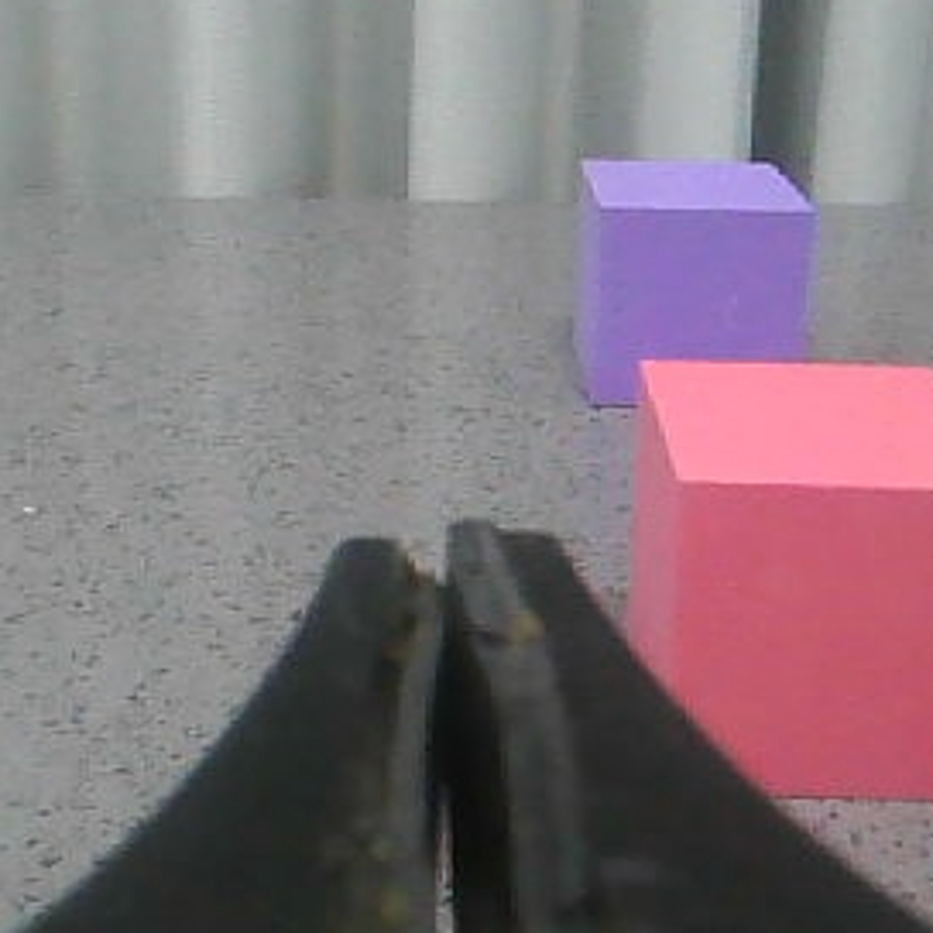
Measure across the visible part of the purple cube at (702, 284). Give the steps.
Actual size ≈ 6.4 cm
Endpoints: (581, 284), (811, 284)
Size in the image = 811 − 581 = 230 px
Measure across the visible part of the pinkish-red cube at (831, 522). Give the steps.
Actual size ≈ 8.3 cm
Endpoints: (816, 795), (840, 364)
Size in the image = √((840 − 816)² + (795 − 364)²) = 432 px
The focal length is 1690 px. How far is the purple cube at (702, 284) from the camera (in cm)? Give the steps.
Distance = focal length × actual size / size in the image = 1690 × 6.4 / 230 = 47.0 cm
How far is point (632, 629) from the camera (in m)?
0.348
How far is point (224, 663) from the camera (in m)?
0.344
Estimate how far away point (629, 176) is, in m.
0.503
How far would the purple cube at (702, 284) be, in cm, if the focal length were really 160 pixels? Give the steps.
Distance = focal length × actual size / size in the image = 160 × 6.4 / 230 = 4.5 cm
